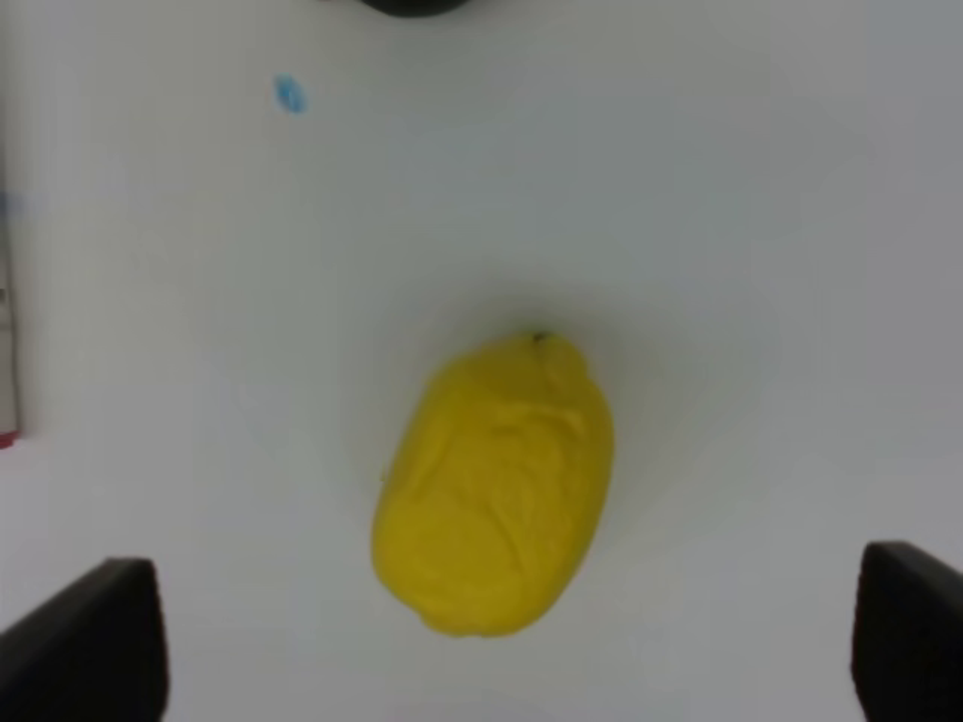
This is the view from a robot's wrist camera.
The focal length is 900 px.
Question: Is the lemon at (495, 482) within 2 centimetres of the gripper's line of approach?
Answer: Nope

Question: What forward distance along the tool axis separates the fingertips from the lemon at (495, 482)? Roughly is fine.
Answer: About 11 centimetres

